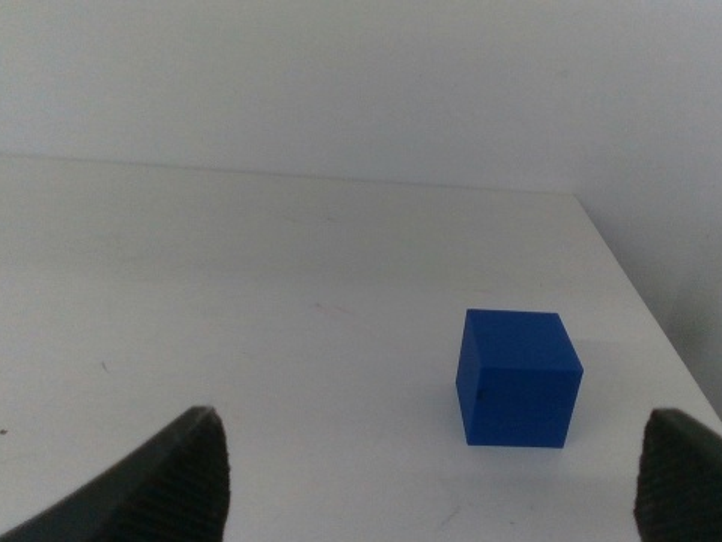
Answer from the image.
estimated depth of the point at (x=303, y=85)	59.7 cm
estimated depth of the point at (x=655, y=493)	10.9 cm
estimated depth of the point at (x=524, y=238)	56.0 cm
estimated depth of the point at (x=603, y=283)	50.3 cm
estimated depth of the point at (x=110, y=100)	60.7 cm
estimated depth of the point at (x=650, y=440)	11.1 cm
